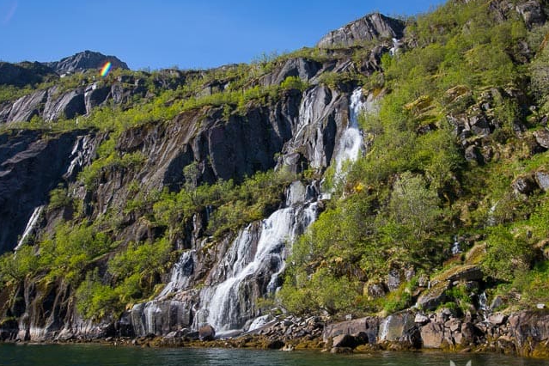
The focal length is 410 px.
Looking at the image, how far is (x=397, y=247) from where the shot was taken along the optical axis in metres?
45.2

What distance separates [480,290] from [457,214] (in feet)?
48.1

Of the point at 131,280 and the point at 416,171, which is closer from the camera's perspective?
the point at 416,171

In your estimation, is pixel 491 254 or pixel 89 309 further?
pixel 89 309

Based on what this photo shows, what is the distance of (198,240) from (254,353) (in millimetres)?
46441

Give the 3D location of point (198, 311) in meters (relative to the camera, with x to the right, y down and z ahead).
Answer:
(-10.57, 17.89, 57.98)

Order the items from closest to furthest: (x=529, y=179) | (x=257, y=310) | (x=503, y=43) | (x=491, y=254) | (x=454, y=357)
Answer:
(x=454, y=357) < (x=491, y=254) < (x=529, y=179) < (x=257, y=310) < (x=503, y=43)

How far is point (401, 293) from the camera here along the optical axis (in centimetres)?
3760

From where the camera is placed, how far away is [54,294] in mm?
81153

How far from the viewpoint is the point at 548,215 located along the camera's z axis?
1274 inches

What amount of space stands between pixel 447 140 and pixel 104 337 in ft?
191

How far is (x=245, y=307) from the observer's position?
5402 centimetres

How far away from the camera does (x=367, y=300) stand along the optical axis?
41654mm

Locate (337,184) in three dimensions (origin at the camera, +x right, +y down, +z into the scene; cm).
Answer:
(1065, 23, 6916)

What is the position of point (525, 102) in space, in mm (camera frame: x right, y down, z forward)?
(35497, -11344, 56726)

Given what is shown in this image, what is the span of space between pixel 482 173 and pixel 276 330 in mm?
31200

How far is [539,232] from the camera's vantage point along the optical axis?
3410 cm

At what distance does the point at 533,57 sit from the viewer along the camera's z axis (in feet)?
228

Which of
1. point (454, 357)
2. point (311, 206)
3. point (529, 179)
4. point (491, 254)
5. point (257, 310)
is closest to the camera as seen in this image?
point (454, 357)

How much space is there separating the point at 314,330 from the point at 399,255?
1198 cm

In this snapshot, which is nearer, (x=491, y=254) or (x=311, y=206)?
(x=491, y=254)

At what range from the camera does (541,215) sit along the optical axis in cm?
3436

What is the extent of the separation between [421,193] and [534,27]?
5483cm
